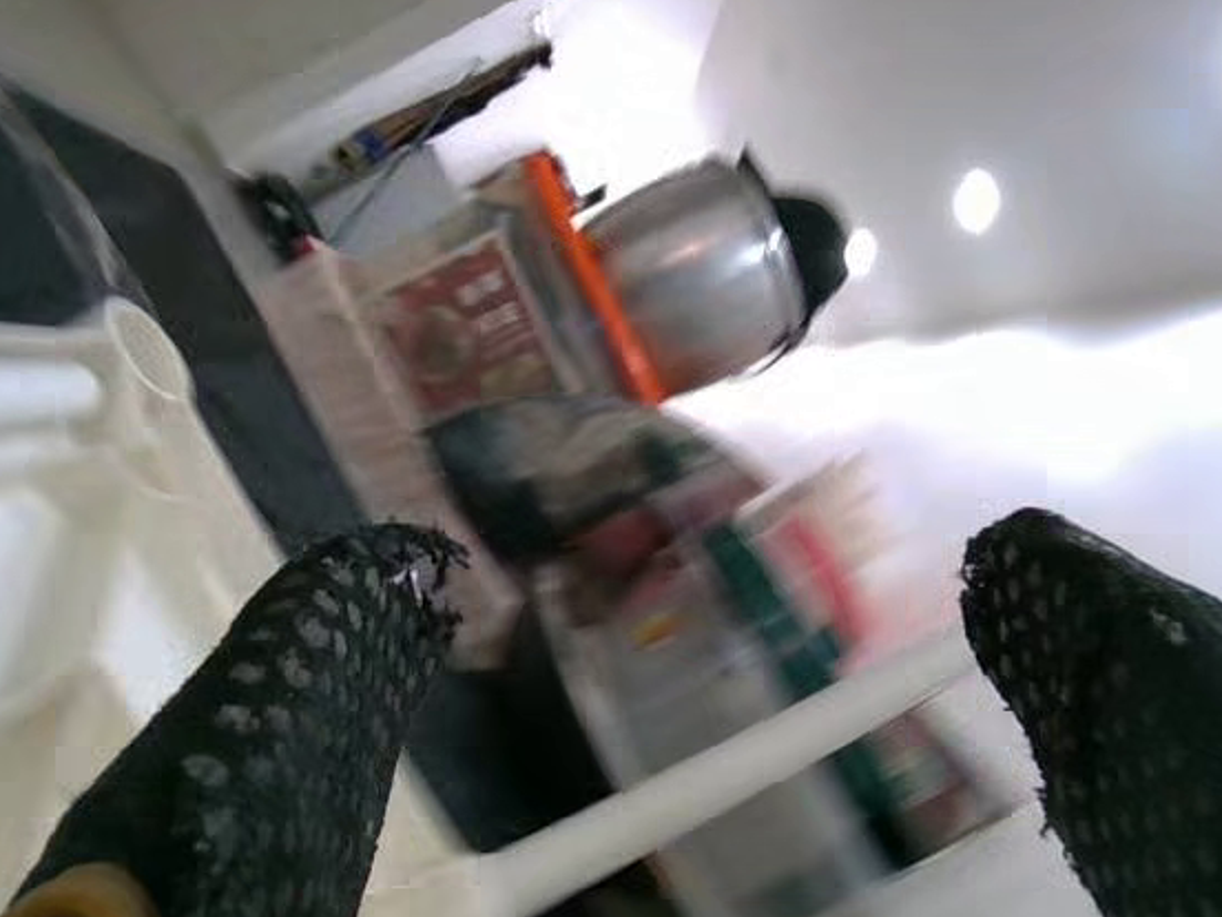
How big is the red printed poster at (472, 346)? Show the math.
Real span ≈ 16.6 cm
Opposite edges: (434, 264), (496, 398)
Span in the image = √((496 − 434)² + (398 − 264)²) = 148 px
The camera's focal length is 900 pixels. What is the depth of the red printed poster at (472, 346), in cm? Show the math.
Distance = focal length × real span / span in the image = 900 × 16.6 / 148 = 100.9 cm
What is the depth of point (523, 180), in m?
0.991
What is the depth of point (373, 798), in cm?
7.6
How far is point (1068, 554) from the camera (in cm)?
8.5
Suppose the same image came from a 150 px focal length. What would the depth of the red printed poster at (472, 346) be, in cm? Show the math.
Distance = focal length × real span / span in the image = 150 × 16.6 / 148 = 16.8 cm
